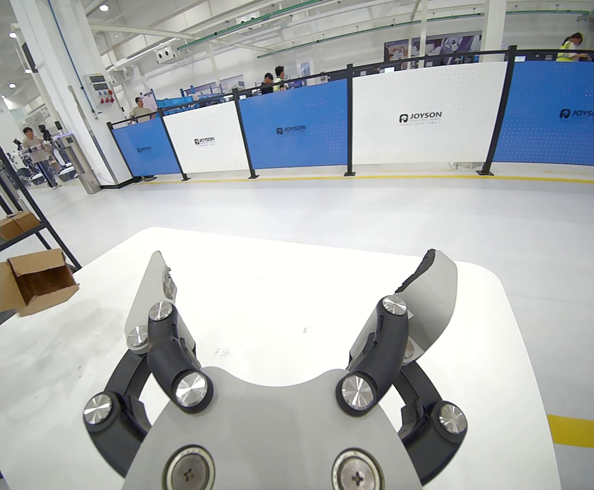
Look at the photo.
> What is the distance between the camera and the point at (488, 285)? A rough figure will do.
36 cm
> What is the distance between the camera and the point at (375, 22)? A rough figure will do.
325 cm
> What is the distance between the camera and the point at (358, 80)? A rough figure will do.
217 cm
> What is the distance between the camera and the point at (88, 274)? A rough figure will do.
64 cm
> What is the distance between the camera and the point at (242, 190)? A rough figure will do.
290 cm
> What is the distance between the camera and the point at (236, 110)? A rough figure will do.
287 cm
